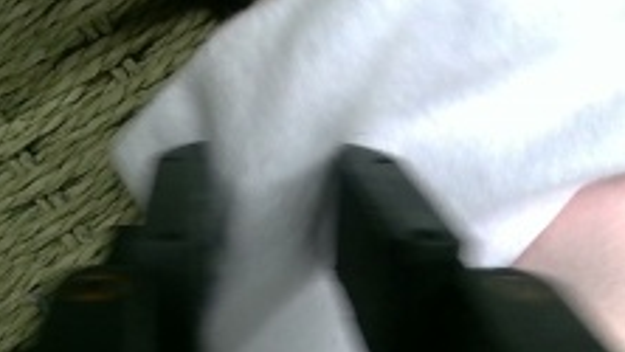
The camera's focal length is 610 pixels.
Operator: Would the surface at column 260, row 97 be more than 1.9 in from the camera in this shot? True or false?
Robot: True.
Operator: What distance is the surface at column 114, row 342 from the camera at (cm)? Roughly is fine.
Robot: 6 cm.
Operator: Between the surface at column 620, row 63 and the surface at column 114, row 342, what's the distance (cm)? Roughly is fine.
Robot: 11 cm.
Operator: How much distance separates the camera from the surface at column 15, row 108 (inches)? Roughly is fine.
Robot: 5 in.
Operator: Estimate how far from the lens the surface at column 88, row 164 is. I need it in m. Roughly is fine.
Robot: 0.12 m.
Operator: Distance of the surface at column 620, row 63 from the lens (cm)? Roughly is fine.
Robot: 13 cm.
